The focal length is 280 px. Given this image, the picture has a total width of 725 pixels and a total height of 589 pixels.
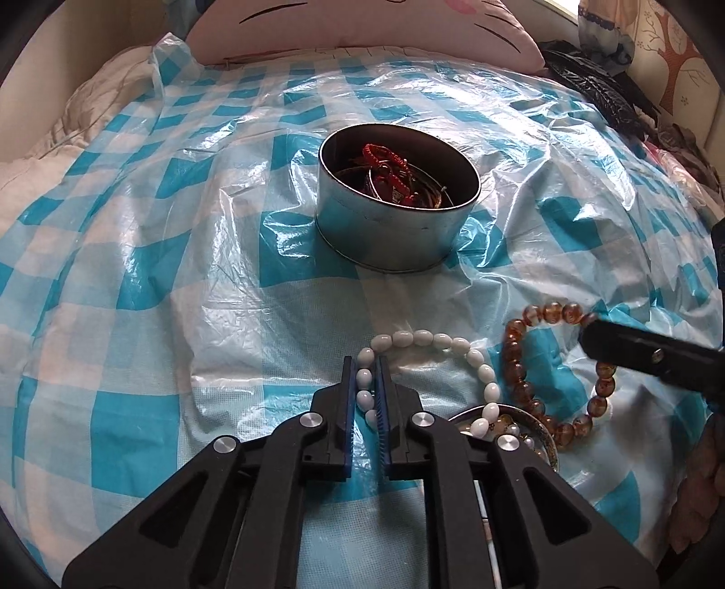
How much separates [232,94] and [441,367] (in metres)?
0.56

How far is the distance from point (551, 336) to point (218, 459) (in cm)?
16.8

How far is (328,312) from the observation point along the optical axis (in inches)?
5.46

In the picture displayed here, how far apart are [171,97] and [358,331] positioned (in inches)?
23.44

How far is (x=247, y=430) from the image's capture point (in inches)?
3.64

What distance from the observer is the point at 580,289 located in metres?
0.16

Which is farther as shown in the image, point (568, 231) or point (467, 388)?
point (568, 231)

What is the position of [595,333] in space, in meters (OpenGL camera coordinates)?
(0.103, -0.017, -0.089)

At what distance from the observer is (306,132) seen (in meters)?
0.24

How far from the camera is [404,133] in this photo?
0.576ft

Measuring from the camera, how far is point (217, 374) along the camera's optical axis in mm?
107

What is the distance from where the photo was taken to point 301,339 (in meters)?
0.13

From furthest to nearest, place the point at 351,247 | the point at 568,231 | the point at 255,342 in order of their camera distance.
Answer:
the point at 568,231, the point at 351,247, the point at 255,342

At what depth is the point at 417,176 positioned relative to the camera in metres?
0.18

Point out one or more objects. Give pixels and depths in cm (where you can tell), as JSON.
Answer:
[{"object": "white bracelet", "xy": [435, 341]}, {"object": "amber bracelet", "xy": [517, 365]}, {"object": "blue checked plastic sheet", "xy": [181, 254], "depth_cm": 15.0}, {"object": "small dish", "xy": [546, 437], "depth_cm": 9.8}, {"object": "round metal tin", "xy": [399, 240], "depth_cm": 14.2}]

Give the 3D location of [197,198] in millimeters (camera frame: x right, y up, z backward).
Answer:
(-124, 74, -178)

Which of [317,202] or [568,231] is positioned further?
[568,231]

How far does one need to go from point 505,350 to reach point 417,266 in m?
0.07
